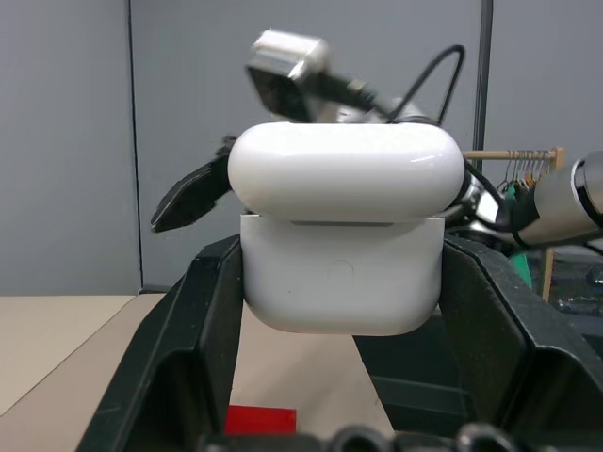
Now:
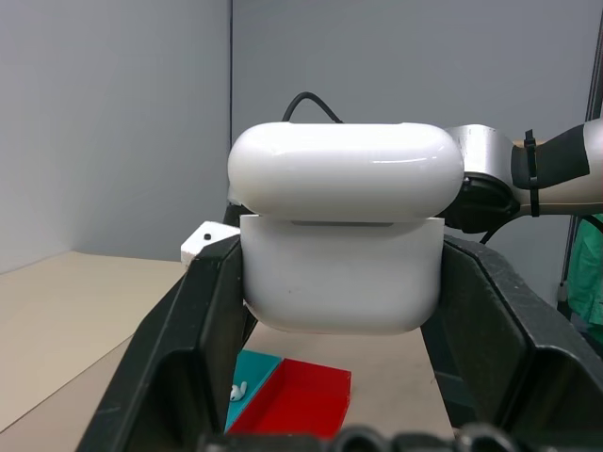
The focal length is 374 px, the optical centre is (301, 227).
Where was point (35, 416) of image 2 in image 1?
out of view
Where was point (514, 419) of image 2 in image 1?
on the gripper
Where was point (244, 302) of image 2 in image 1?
on the gripper
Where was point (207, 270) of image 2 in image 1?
on the gripper
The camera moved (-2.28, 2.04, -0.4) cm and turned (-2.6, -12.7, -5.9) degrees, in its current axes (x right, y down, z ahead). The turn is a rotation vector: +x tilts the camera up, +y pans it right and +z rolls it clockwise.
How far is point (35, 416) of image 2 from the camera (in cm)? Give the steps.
Match in image 1: out of view, so can't triangulate
Estimated depth ≈ 30.1 cm
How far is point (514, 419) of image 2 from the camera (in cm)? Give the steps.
Match in image 1: it moves with the camera, so can't triangulate
Estimated depth ≈ 6.5 cm
